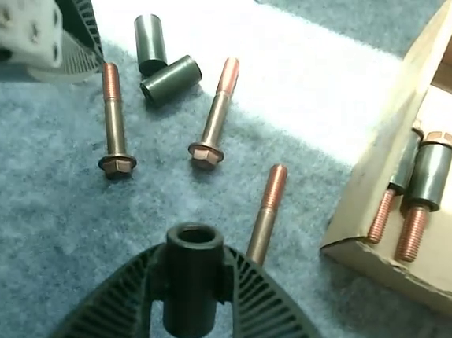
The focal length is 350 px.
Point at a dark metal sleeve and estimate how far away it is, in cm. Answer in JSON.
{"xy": [150, 49], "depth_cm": 20.8}
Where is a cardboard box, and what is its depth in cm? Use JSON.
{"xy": [421, 94], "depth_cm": 16.3}
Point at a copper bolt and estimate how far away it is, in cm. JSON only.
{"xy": [276, 182], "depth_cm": 19.6}
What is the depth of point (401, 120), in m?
0.163
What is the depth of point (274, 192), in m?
0.194
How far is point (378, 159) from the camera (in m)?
0.168
